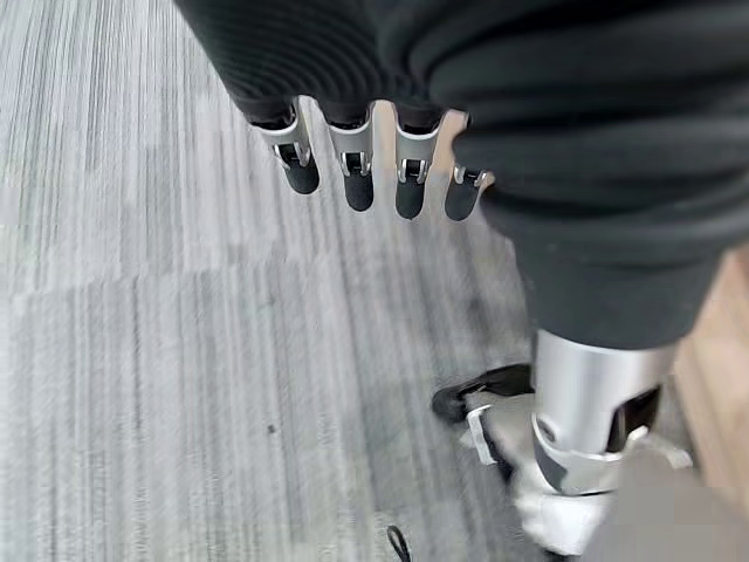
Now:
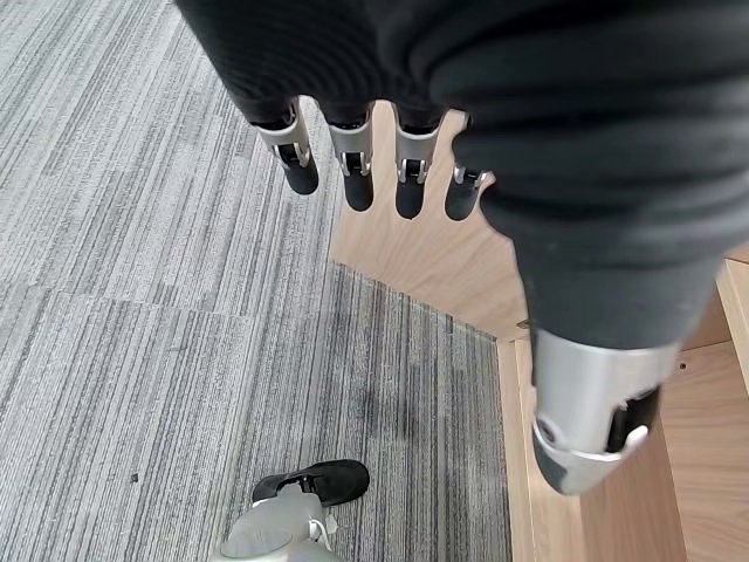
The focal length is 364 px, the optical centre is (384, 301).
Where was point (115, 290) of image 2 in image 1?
[192, 263]
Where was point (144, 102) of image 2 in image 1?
[148, 65]
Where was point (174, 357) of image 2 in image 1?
[269, 311]
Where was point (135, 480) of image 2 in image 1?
[272, 431]
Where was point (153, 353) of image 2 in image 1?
[247, 312]
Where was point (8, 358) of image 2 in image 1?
[126, 350]
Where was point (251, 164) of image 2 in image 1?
hidden
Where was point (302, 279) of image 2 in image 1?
hidden
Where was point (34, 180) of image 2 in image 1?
[82, 179]
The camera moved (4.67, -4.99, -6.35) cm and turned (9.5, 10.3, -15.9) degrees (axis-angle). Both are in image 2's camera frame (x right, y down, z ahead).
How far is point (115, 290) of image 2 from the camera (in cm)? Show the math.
In image 1: (192, 263)
Lens distortion: small
With the camera's turn undone = (192, 263) rotated by (-9.5, -10.3, 15.9) degrees = (116, 256)
Disparity in y = 256 - 290 = -34 px
Pixels from centre = 256 - 301 = -45 px
Depth = (focal length * move down - pixels from centre * move ahead) / disparity = (364 * (-4.99) - (-45) * (-6.35)) / (-34) = (-1816.36 - 285.75) / (-34) = -2102.11 / (-34) = 61.8 cm
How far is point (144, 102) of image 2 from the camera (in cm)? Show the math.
In image 1: (148, 65)
Lens distortion: small
With the camera's turn undone = (148, 65) rotated by (-9.5, -10.3, 15.9) degrees = (147, 58)
Disparity in y = 58 - 102 = -44 px
Pixels from centre = 58 - 301 = -243 px
Depth = (focal length * move down - pixels from centre * move ahead) / disparity = (364 * (-4.99) - (-243) * (-6.35)) / (-44) = (-1816.36 - 1543.05) / (-44) = -3359.41 / (-44) = 76.4 cm
